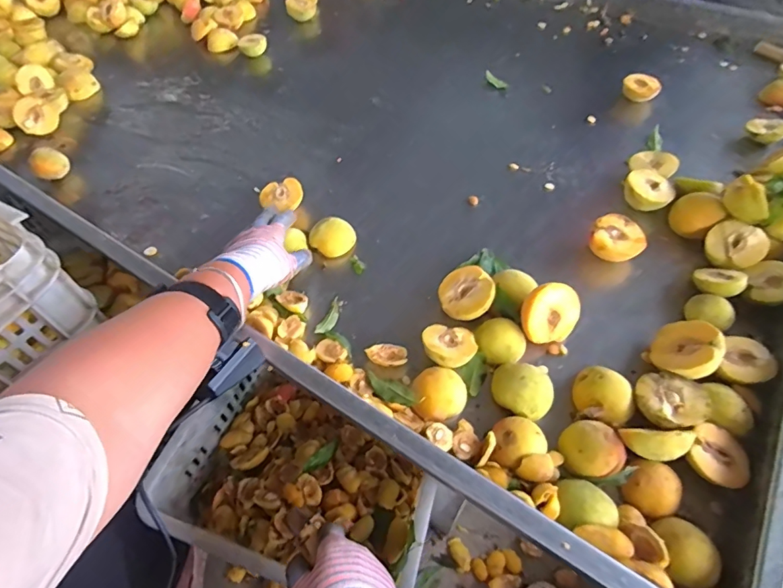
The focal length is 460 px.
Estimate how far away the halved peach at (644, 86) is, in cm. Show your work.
Opposite edges: (621, 88), (661, 88)
Physical span: about 7.2 cm
Apparent span = 661 - 621 = 40 px
Depth = focal length * physical span / apparent span = 460 * 7.2 / 40 = 82.8 cm
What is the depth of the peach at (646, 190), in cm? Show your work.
Opposite edges: (623, 190), (675, 190)
Physical span: about 7.5 cm
Apparent span = 675 - 623 = 52 px
Depth = focal length * physical span / apparent span = 460 * 7.5 / 52 = 66.3 cm
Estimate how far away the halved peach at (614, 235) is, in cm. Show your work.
Opposite edges: (589, 238), (646, 238)
Physical span: about 7.6 cm
Apparent span = 646 - 589 = 57 px
Depth = focal length * physical span / apparent span = 460 * 7.6 / 57 = 61.3 cm
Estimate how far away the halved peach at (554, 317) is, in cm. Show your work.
Opposite edges: (550, 282), (550, 343)
Physical span: about 6.9 cm
Apparent span = 343 - 282 = 61 px
Depth = focal length * physical span / apparent span = 460 * 6.9 / 61 = 52.0 cm
